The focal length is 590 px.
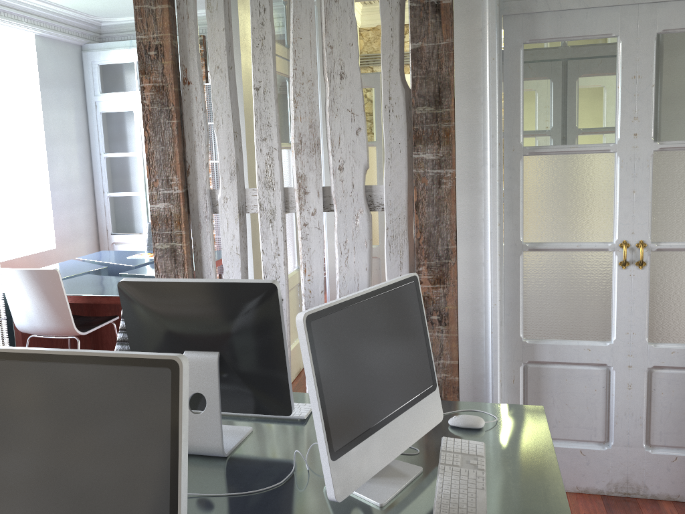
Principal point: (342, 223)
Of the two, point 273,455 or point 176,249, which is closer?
point 273,455

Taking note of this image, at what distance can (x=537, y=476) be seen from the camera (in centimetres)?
148

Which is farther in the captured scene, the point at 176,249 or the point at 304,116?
the point at 176,249

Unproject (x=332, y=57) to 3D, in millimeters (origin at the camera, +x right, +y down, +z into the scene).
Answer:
(-46, -739, 2627)

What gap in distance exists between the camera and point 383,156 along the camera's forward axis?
499cm

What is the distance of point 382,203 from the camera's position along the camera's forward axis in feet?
8.80

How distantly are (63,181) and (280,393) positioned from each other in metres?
5.26

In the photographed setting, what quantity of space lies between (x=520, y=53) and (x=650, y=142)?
0.64m

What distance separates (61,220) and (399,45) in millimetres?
4759

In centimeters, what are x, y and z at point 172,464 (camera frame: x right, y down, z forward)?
(-29, 42, 102)

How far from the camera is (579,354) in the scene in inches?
101

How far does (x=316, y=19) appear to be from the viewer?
485 centimetres

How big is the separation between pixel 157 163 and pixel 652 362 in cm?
238

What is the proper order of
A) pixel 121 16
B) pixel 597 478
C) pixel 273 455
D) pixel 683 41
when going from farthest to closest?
pixel 121 16 > pixel 597 478 > pixel 683 41 > pixel 273 455

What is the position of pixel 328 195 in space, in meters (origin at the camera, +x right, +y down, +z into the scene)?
(-0.06, -0.13, 2.73)

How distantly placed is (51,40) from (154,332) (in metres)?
5.34

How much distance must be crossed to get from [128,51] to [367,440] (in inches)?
232

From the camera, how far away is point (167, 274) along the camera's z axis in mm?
2897

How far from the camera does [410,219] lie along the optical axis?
8.70 ft

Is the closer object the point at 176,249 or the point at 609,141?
the point at 609,141

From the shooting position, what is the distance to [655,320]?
2.49 m

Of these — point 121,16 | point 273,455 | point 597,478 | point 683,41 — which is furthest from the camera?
point 121,16

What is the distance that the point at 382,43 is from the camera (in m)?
2.57
